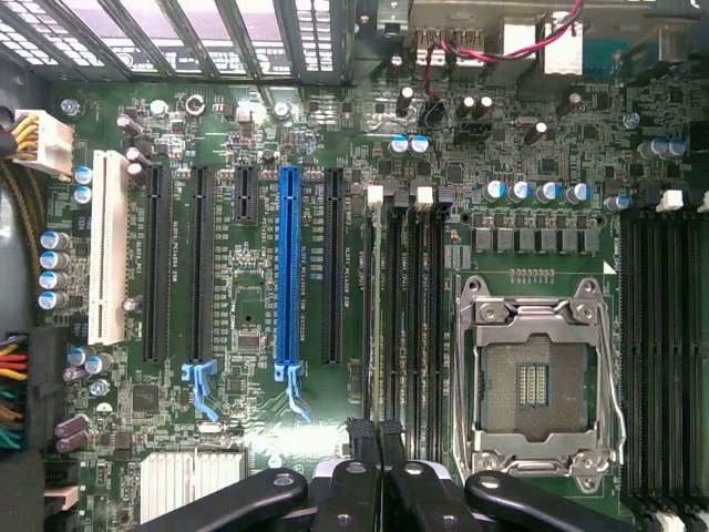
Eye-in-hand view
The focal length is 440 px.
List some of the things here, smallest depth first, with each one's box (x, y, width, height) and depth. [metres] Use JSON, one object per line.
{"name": "white power connector", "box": [13, 110, 61, 71], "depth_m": 0.193}
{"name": "black cable connector", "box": [419, 96, 30, 33], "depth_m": 0.201}
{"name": "green computer motherboard", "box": [47, 80, 662, 452], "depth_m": 0.202}
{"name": "red wire", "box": [423, 41, 22, 59], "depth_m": 0.205}

